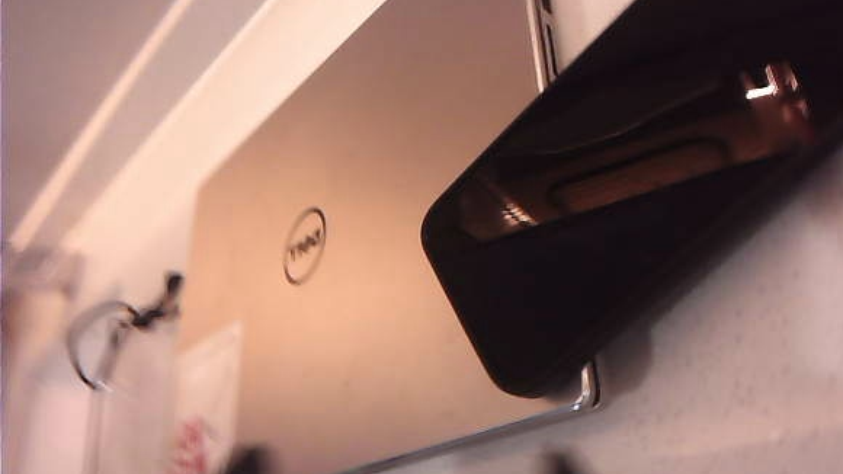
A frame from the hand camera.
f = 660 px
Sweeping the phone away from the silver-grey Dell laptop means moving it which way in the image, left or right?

right

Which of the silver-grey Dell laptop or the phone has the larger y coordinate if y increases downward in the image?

the silver-grey Dell laptop

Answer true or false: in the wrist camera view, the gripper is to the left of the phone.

true

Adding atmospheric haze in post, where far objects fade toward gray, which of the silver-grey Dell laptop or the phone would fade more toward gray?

the silver-grey Dell laptop

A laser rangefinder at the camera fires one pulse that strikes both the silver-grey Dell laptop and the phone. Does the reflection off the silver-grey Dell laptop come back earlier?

no

